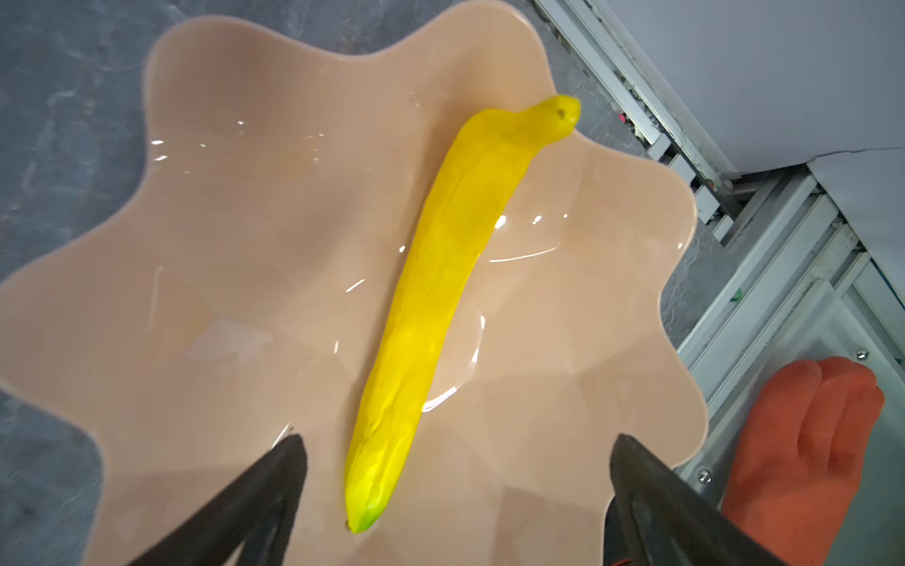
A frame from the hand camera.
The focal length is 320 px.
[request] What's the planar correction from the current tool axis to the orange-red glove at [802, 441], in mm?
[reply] Move the gripper 240 millimeters right and 106 millimeters down.
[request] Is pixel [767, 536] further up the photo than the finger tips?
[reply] No.
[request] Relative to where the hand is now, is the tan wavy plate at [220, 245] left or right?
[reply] Going by the photo, left.
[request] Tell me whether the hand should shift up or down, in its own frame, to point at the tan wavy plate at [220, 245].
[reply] In the gripper frame, the vertical direction toward the tan wavy plate at [220, 245] is up.
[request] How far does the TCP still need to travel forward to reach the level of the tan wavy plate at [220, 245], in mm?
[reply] It's 58 millimeters.
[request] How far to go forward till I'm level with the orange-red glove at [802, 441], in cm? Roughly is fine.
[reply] The orange-red glove at [802, 441] is 9 centimeters ahead.
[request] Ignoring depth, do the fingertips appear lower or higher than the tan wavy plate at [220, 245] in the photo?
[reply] The fingertips are lower in the photo.
